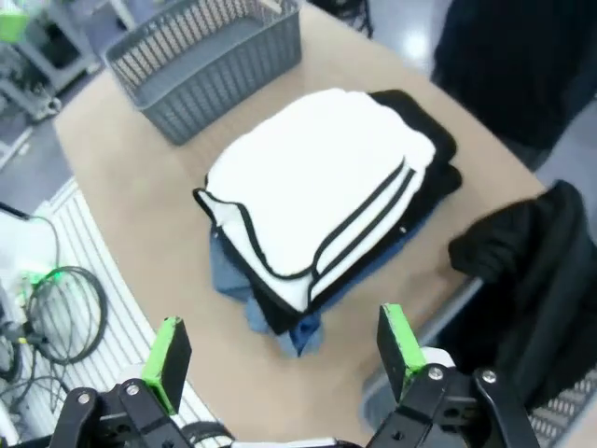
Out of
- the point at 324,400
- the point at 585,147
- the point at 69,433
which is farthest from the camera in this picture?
the point at 585,147

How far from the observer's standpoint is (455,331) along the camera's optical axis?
0.370m

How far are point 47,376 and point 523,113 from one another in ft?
3.821

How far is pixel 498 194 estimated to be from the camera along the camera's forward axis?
45.0 centimetres

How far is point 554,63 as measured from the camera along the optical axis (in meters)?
0.385

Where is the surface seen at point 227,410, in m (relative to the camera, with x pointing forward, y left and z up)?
(0.414, 0.097, -0.243)

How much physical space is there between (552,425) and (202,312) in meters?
0.488

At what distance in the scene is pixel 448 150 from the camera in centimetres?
40.5

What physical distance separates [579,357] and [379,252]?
0.298 metres

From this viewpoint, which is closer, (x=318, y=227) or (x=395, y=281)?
(x=318, y=227)

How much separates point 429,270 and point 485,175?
0.177 m

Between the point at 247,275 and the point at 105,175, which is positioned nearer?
the point at 247,275

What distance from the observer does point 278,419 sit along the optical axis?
1.323 ft

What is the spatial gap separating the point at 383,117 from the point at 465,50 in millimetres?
324

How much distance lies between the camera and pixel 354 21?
167.6 centimetres

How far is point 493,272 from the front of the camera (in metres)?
0.298

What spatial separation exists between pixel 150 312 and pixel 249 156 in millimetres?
273

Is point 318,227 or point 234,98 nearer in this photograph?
point 318,227

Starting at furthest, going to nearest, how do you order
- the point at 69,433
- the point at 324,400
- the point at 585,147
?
the point at 585,147 > the point at 324,400 > the point at 69,433

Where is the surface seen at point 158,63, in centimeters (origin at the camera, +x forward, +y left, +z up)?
(58.0, 28.0, 33.8)

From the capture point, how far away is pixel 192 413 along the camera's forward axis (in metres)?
0.549

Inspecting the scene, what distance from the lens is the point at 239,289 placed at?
0.432 metres

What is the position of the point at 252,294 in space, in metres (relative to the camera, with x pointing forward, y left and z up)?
(0.435, 0.060, -0.081)
